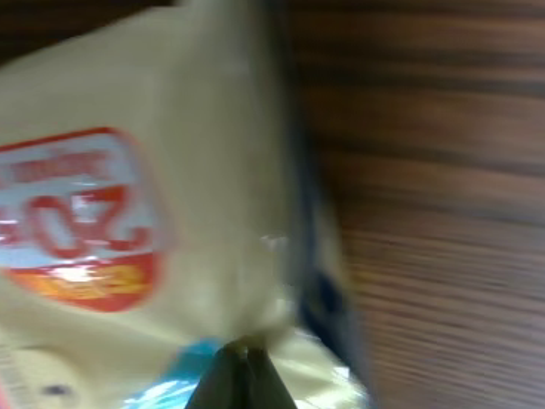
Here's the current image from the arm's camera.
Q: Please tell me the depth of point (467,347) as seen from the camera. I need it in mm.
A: about 93 mm
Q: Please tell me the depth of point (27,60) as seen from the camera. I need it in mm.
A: about 86 mm
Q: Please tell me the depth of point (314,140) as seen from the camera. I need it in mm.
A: about 83 mm
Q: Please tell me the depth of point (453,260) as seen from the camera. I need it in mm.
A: about 85 mm
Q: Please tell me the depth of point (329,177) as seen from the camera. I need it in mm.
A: about 85 mm
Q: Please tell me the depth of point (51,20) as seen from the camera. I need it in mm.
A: about 88 mm
